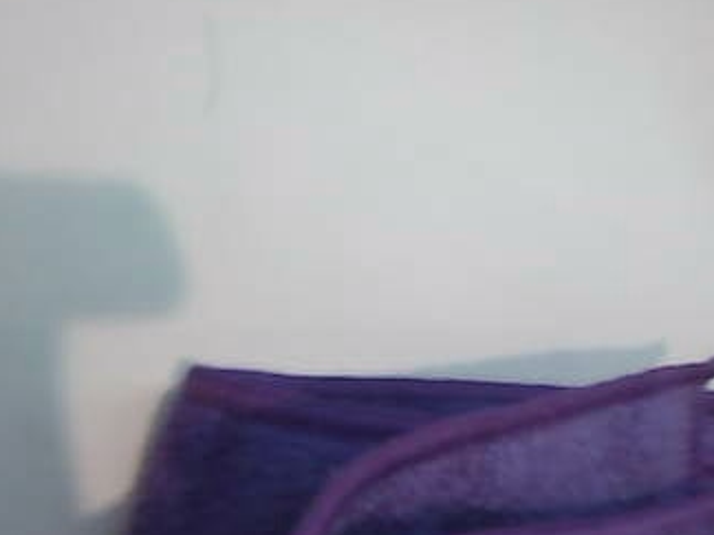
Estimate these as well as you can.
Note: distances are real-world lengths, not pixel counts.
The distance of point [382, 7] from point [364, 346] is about 7 cm.
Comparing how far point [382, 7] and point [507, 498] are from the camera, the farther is point [382, 7].
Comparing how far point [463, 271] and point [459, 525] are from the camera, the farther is point [463, 271].
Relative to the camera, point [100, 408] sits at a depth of 18 cm.
